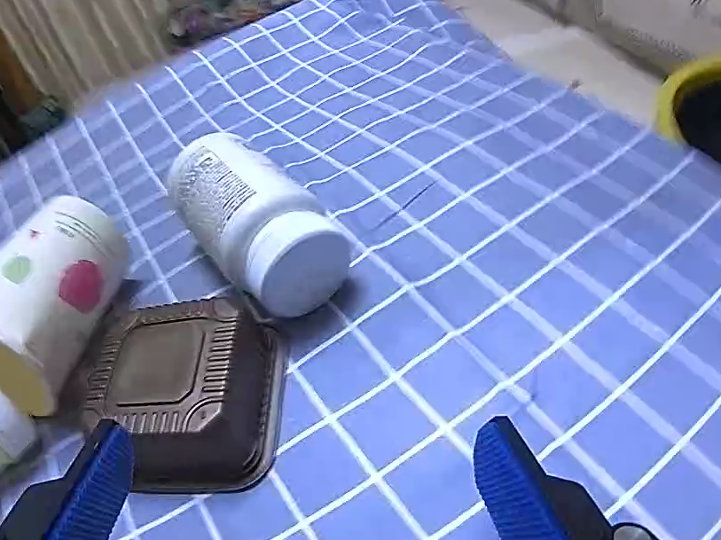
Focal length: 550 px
How wide do my fingers need to spread to hold the brown square plastic tray?
A) 5.0 centimeters
B) 3.5 centimeters
C) 7.2 centimeters

C

I want to know how far the blue checked tablecloth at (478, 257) is from the camera.
A) 28.8 centimeters
B) 20.4 centimeters

B

Roughly how far is the blue checked tablecloth from the white pill bottle at (256, 226) in the actual scene?
A) 45.2 centimeters
B) 14.9 centimeters
C) 8.6 centimeters
D) 26.0 centimeters

C

The white pill bottle is how far from the camera?
A) 41.2 centimeters
B) 19.8 centimeters

B

